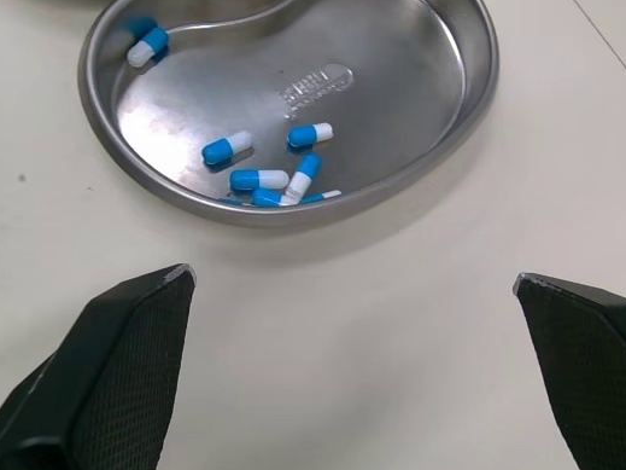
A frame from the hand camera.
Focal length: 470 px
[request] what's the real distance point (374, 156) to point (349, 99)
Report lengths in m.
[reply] 0.030m.
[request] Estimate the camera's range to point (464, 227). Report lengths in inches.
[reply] 7.7in.
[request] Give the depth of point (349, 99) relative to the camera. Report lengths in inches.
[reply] 8.2in.
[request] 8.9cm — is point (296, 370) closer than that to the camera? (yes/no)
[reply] No.
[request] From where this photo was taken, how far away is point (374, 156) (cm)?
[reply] 19.9cm.
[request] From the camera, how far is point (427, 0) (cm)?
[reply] 23.1cm.
